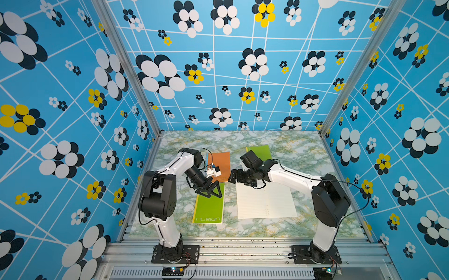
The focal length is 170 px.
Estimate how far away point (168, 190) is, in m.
0.490
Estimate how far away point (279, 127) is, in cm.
124.5
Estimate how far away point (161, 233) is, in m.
0.577
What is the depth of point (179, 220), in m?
0.851
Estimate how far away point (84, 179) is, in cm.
64.8
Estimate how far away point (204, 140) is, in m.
1.181
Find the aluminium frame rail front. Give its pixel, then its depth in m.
(153, 259), 0.740 m
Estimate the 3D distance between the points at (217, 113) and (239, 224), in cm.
68.8
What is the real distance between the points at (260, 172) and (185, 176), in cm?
52.2
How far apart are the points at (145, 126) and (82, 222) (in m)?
0.618
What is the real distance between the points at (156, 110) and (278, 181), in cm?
90.2
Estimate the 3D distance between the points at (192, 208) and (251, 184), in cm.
34.5
